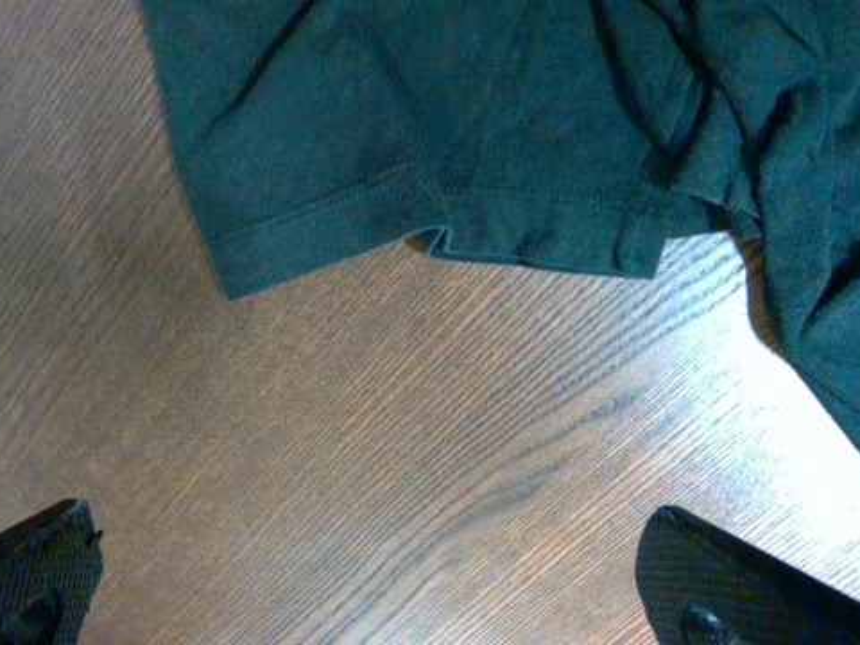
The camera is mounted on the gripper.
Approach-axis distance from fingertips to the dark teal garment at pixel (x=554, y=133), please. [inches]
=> 5.3
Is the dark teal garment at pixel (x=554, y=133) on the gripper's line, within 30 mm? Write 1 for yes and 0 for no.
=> 0
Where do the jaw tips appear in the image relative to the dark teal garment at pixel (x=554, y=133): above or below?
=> below
